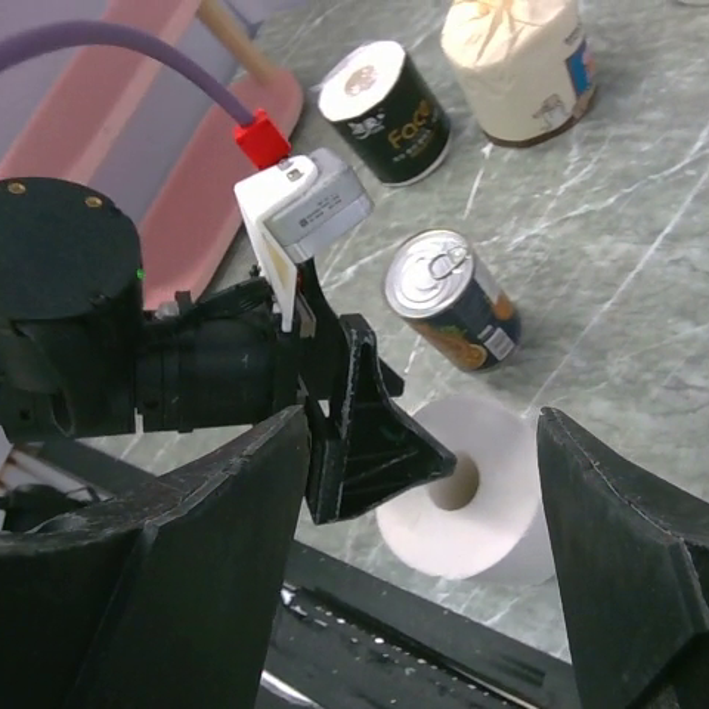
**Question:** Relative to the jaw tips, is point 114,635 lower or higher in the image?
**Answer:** lower

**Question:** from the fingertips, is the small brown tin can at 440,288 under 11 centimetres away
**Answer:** no

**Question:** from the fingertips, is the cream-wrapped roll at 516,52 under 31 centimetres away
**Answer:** no

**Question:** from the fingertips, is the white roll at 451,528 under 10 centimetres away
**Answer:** no

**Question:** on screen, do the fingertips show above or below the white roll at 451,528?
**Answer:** above

